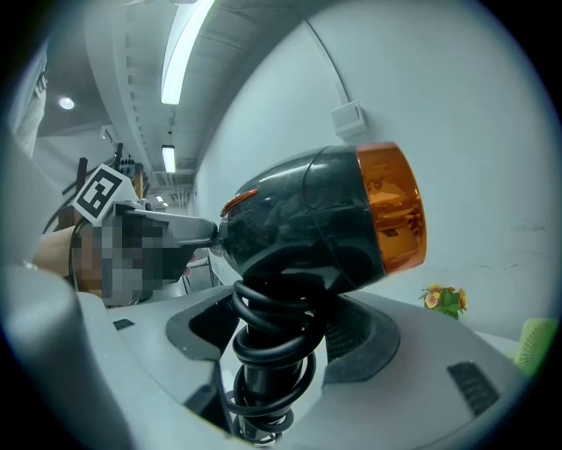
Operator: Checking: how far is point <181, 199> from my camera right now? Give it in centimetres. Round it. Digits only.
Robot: 410
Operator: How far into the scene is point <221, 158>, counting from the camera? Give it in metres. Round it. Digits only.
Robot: 1.19
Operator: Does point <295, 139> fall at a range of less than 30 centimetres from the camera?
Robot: No.
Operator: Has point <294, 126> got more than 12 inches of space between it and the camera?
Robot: Yes.
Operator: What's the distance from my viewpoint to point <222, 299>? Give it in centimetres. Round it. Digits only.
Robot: 8
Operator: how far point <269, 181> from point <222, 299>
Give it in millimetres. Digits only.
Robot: 87
